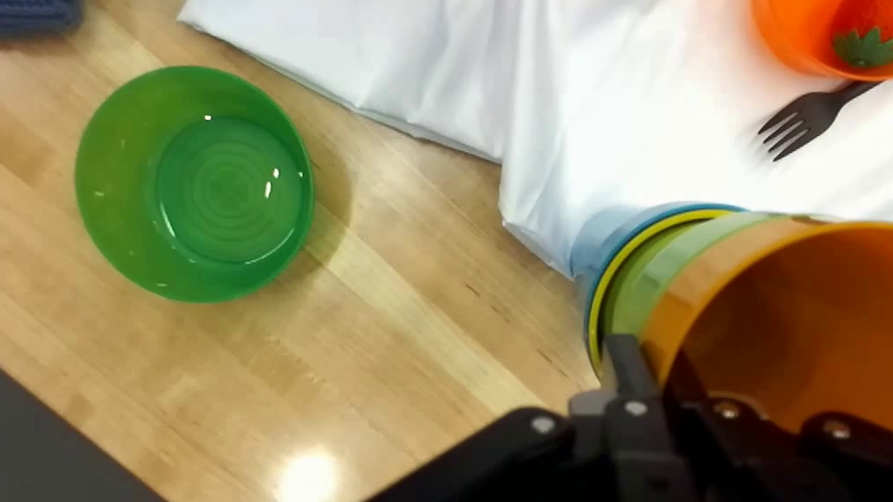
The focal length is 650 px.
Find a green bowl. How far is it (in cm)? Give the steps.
Location: (194, 174)
Edge pixels: (113, 265), (275, 103)
Apparent size = sqrt((275 - 113)^2 + (265 - 103)^2) = 229 px
True size ≈ 12.0 cm
Distance from the camera = focal length * true size / apparent size = 650 * 12.0 / 229 = 34.1 cm
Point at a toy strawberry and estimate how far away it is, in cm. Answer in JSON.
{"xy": [877, 19], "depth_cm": 34.0}
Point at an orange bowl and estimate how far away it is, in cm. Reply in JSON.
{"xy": [782, 28], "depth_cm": 34.0}
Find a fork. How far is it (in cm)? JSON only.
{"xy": [810, 112], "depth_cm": 37.7}
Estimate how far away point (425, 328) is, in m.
0.394
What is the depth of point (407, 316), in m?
0.392
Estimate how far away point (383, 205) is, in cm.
38.3
